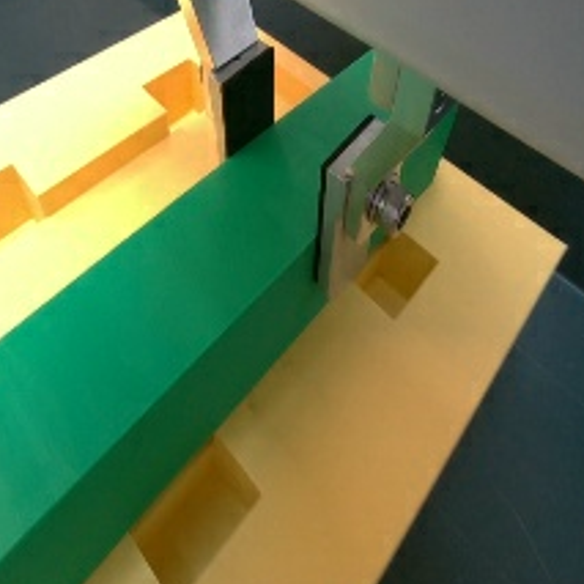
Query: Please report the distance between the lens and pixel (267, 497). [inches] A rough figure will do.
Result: Maybe 5 in.
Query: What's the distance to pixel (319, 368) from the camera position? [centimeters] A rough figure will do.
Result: I'd estimate 15 cm.
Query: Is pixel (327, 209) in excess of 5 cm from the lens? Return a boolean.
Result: True
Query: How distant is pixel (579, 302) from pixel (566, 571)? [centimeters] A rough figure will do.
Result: Estimated: 12 cm.
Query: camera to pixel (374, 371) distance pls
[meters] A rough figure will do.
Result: 0.15 m.
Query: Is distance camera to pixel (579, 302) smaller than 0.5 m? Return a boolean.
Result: True
